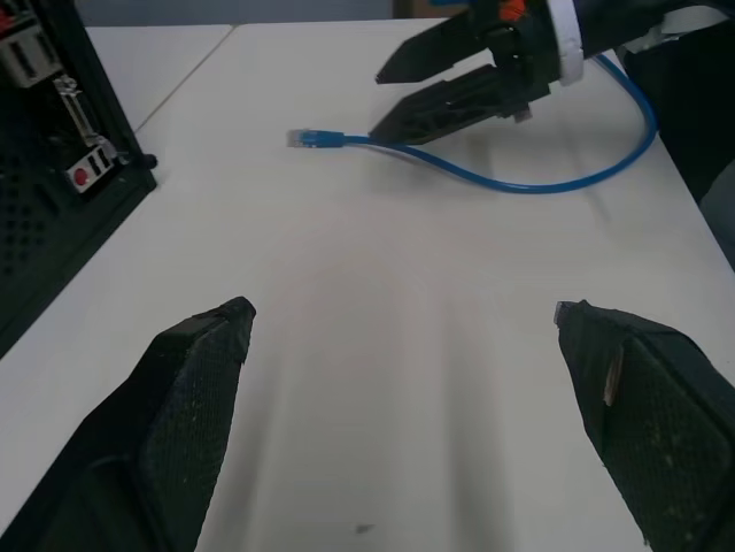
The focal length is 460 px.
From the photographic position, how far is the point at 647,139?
1.001 feet

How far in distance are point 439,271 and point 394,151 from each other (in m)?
0.11

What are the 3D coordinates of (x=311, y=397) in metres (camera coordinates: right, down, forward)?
(-0.025, 0.050, 0.192)

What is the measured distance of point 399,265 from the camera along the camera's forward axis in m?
0.24

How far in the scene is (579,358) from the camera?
0.09 metres

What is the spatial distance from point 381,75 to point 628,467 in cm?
28.5

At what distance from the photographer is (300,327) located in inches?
8.55

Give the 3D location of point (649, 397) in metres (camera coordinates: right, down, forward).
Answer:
(0.043, 0.018, 0.069)

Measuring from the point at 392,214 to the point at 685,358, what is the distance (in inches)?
8.14

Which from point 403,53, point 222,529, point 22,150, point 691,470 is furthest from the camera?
point 403,53

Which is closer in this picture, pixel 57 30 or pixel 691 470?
pixel 691 470

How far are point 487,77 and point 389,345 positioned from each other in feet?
0.48

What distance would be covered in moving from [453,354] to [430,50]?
0.641ft

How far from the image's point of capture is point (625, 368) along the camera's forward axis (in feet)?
0.25

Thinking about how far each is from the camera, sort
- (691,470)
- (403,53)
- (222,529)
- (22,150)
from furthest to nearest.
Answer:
(403,53) > (22,150) > (222,529) > (691,470)

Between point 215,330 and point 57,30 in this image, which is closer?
point 215,330

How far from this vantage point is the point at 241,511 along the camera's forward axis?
163 mm

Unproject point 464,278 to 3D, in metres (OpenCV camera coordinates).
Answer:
(0.048, 0.000, 0.232)

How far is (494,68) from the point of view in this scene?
9.12 inches

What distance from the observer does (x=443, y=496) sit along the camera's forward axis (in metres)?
0.16

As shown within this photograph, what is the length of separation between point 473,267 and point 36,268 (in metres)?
0.23

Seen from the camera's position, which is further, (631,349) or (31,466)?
(31,466)

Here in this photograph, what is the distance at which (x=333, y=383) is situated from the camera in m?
0.20
